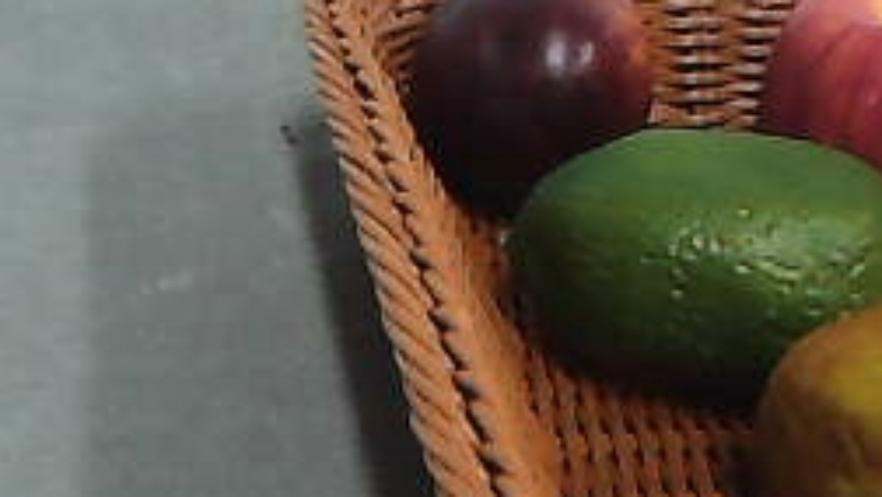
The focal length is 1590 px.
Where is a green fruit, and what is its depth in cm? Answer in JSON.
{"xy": [677, 253], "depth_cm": 31.3}
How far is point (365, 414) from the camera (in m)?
0.356
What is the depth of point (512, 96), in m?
0.378
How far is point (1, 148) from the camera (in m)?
0.473
